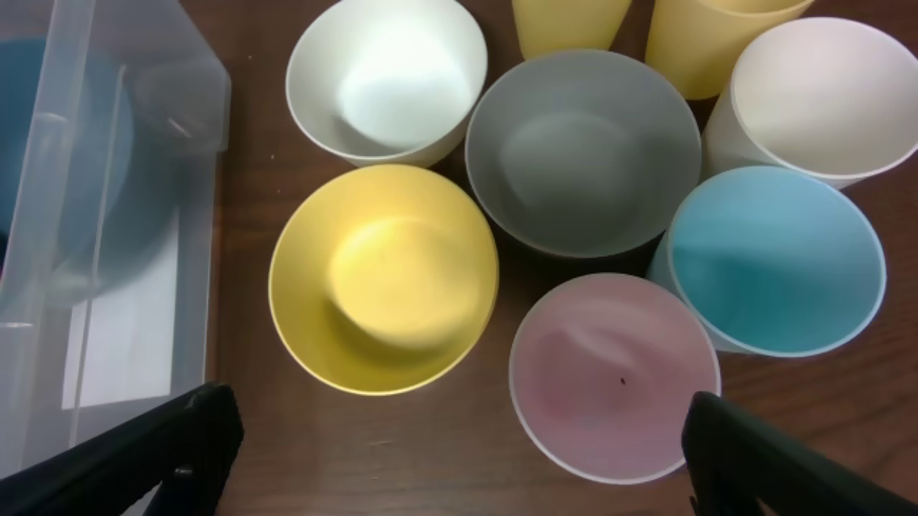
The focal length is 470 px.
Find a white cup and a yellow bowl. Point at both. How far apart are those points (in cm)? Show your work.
White cup: pixel (387, 69), depth ≈ 31.6 cm
Yellow bowl: pixel (383, 278), depth ≈ 27.8 cm
Difference across the image ≈ 14.1 cm
Depth difference = 31.6 − 27.8 = 3.8 cm
Distance = √(difference across the image² + depth difference²) = √(14.1² + 3.8²) = 14.6 cm
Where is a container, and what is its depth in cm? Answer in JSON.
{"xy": [122, 128], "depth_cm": 21.8}
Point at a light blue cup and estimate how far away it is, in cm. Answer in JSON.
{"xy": [769, 263], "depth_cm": 23.1}
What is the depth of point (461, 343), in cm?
24.3
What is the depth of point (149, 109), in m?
0.243
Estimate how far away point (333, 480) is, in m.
0.253
